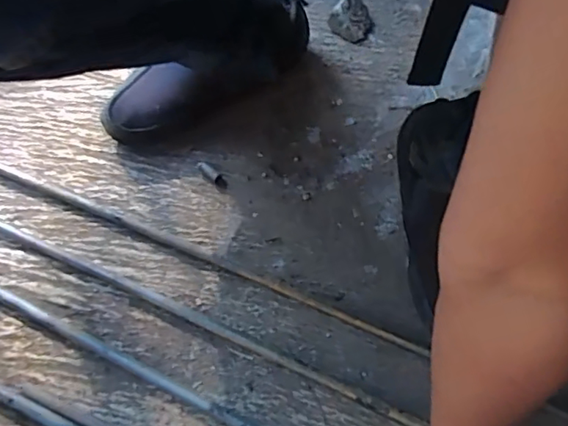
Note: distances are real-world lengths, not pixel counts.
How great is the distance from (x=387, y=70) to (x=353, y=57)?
48 mm

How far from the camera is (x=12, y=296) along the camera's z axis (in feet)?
1.880

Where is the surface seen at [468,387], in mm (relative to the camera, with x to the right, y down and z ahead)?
(103, 98, 310)

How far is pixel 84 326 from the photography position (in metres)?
0.555

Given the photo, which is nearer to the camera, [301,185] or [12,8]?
[12,8]

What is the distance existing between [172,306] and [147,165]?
0.180 meters

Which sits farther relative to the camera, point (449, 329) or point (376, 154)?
point (376, 154)

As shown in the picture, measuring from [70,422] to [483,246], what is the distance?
0.410 metres

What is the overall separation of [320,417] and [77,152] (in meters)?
0.400

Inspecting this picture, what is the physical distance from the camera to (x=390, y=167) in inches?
25.02

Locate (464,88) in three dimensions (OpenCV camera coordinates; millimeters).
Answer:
(228, -157, 705)

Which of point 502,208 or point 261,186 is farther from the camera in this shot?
point 261,186

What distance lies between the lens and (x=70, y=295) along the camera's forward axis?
1.874ft

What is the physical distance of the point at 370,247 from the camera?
0.588m

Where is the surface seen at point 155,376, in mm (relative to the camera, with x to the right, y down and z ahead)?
(-113, 146, 518)

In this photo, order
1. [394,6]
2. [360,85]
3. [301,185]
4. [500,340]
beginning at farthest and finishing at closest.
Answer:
[394,6]
[360,85]
[301,185]
[500,340]

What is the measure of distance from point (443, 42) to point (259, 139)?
0.323 meters

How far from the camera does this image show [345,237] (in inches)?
23.41

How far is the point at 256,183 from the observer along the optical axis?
24.97 inches

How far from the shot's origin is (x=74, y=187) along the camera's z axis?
25.26 inches

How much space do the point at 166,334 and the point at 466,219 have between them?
0.367 metres

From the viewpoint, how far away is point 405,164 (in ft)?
1.838

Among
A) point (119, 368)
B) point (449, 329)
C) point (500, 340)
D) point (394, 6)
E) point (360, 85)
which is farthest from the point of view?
point (394, 6)
